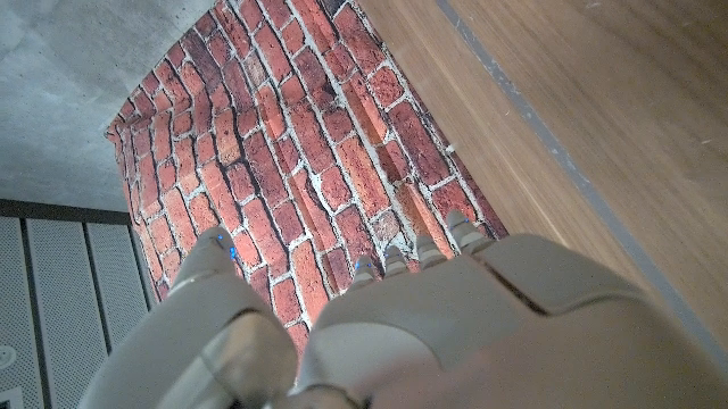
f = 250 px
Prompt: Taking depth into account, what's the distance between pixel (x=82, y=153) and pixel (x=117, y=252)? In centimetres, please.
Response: 52 centimetres

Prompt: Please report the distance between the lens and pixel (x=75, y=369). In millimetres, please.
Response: 992 millimetres

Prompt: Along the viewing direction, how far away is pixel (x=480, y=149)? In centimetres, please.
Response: 38 centimetres

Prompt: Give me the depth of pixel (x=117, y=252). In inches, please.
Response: 52 inches

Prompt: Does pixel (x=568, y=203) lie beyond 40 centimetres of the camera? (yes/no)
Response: no

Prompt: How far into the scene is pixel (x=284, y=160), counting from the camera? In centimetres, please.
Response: 61 centimetres

